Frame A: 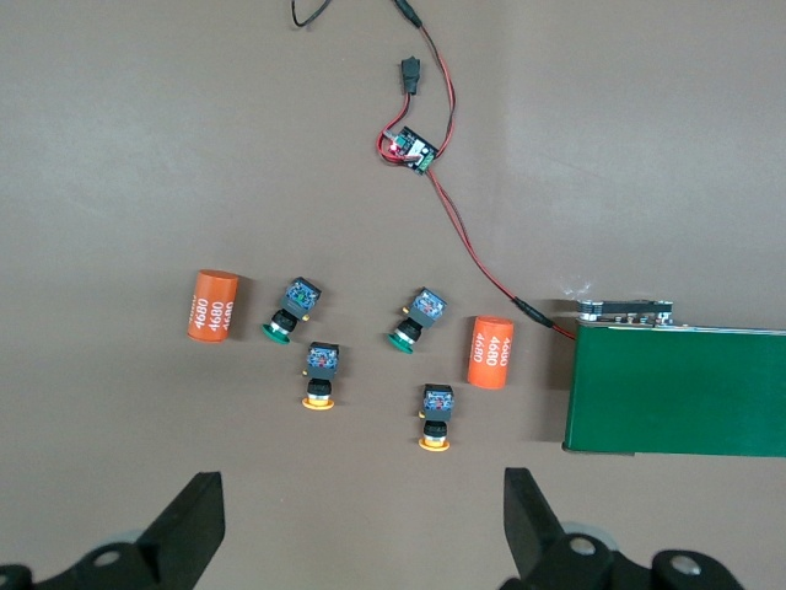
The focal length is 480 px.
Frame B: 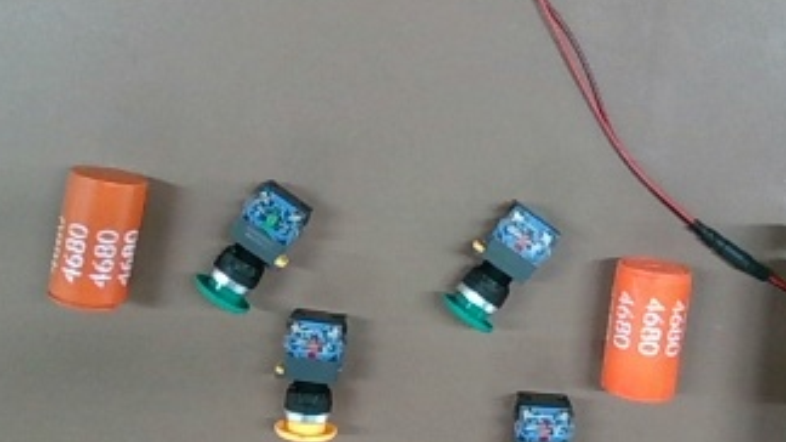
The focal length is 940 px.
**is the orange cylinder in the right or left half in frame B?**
Left

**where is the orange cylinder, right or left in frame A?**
Left

